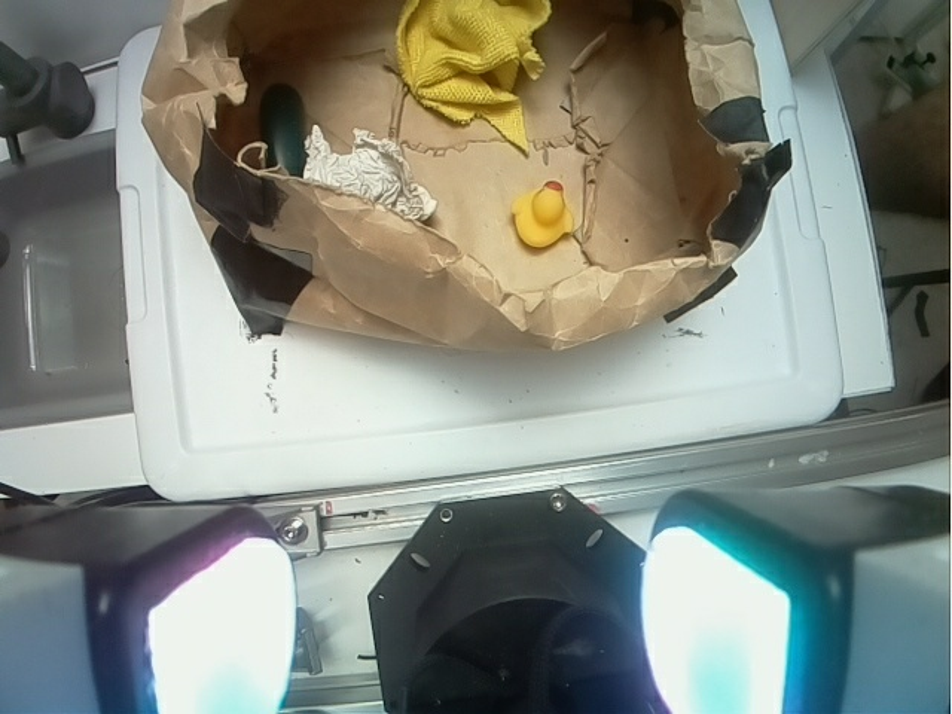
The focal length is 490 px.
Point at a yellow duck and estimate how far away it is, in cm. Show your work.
Position in the image: (540, 211)
Edge pixels: (530, 192), (556, 240)
Span in the image = √((556 − 530)² + (240 − 192)²) = 55 px
True span ≈ 3.0 cm
Depth = focal length × true span / span in the image = 490 × 3.0 / 55 = 26.7 cm
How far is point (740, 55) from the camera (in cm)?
17.1
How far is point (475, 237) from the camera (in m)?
0.287
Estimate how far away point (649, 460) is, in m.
0.276
